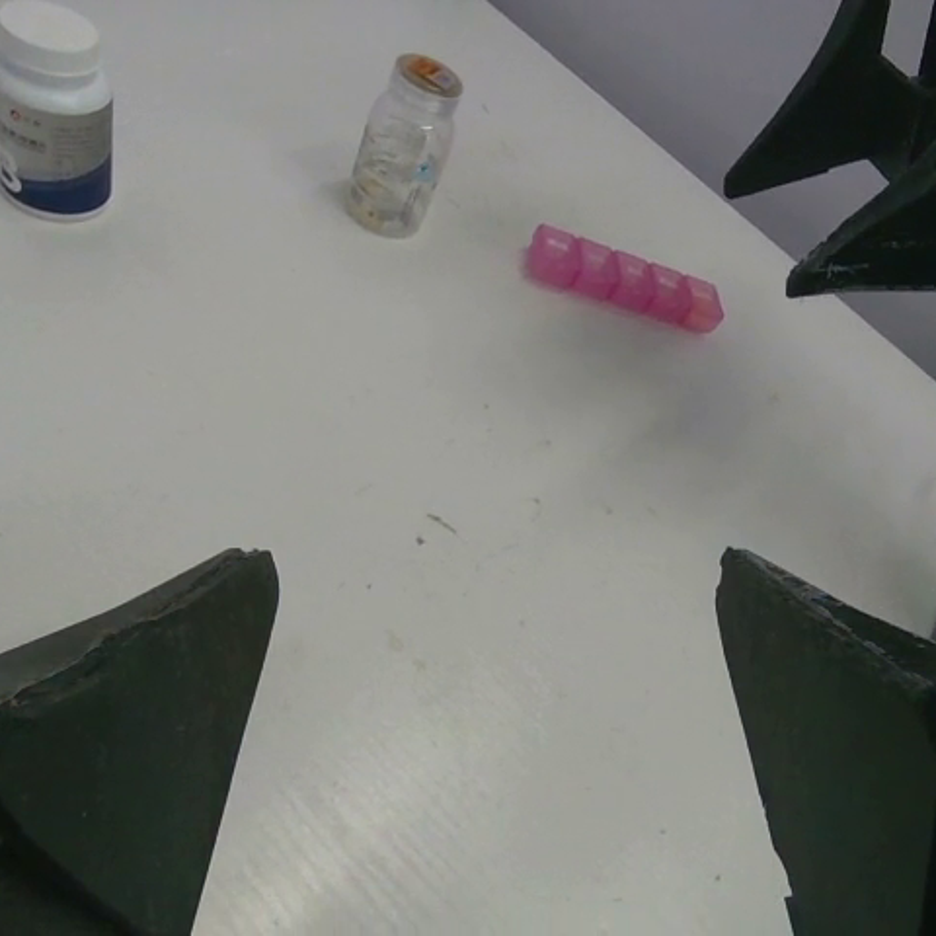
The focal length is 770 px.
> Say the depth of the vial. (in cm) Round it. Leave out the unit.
43
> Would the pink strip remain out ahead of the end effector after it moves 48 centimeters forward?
No.
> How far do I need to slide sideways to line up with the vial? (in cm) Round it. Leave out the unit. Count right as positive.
-6
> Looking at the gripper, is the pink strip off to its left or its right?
right
